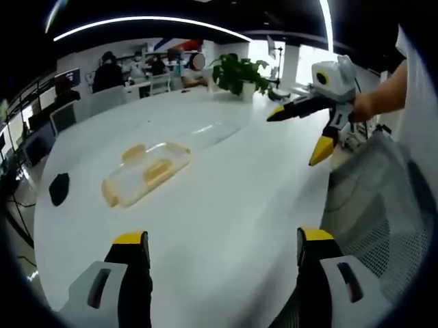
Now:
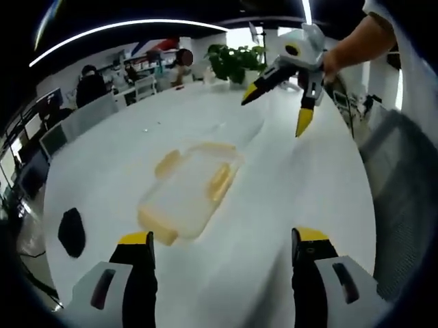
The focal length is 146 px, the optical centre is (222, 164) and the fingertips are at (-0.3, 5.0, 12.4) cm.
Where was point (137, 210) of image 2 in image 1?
[103, 180]
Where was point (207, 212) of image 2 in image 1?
[141, 191]
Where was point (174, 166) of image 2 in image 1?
[138, 156]
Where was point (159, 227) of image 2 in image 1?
[109, 194]
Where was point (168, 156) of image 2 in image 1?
[135, 148]
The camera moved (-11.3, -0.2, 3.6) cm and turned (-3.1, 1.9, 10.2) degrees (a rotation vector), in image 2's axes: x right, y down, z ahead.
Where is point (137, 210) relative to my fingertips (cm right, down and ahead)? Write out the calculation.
In image 1: (103, 180)
Lens distortion: too large to triangulate
Depth ≈ 18.4 cm
Right of the camera ≈ -12.7 cm
Down from the camera ≈ 7.0 cm
From the fingertips = (right, down, depth) - fingertips = (-12.7, 7.0, 18.4) - (-0.3, 5.0, 12.4) = (-12.4, 2.0, 6.0) cm
Between the fingers? no
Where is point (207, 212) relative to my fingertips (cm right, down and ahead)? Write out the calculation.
In image 1: (141, 191)
Lens distortion: too large to triangulate
Depth ≈ 18.2 cm
Right of the camera ≈ -1.9 cm
Down from the camera ≈ 6.2 cm
From the fingertips = (right, down, depth) - fingertips = (-1.9, 6.2, 18.2) - (-0.3, 5.0, 12.4) = (-1.6, 1.2, 5.8) cm
Between the fingers? no
